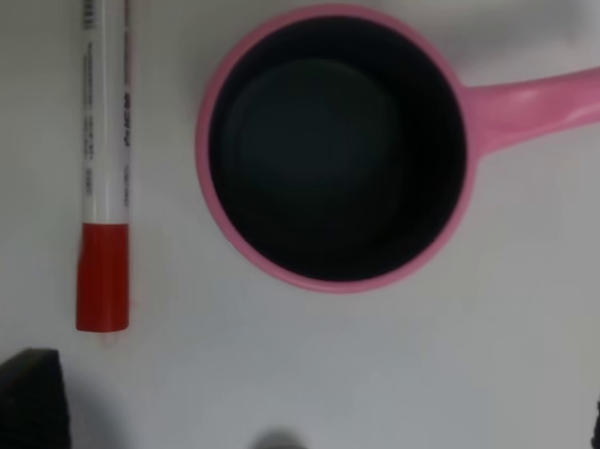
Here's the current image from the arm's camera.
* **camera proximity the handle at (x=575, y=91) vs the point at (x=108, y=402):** handle at (x=575, y=91)
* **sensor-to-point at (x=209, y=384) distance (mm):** 258
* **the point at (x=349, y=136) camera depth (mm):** 262
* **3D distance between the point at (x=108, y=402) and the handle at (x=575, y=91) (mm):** 190
